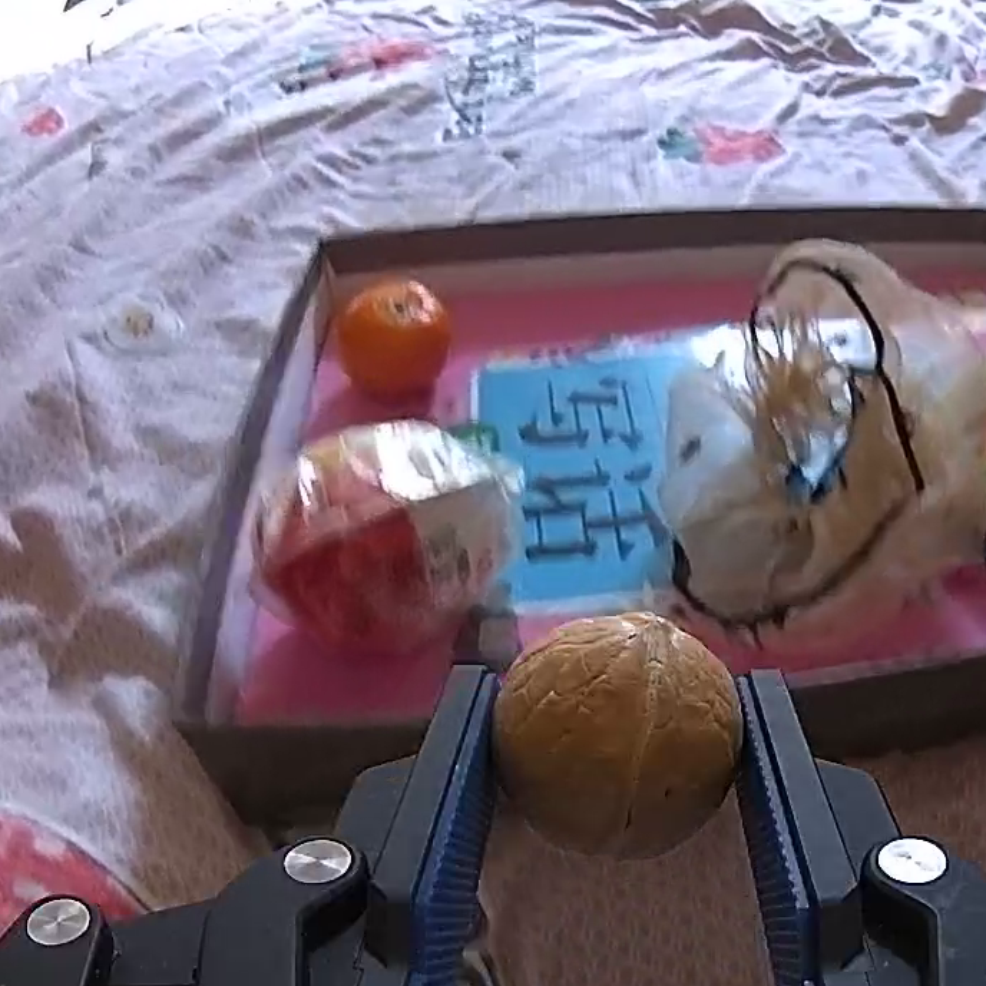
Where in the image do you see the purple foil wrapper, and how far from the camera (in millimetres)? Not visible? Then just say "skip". skip
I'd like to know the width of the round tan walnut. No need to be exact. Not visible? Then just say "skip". A gripper closing on the round tan walnut needs an opening of about 31 millimeters.
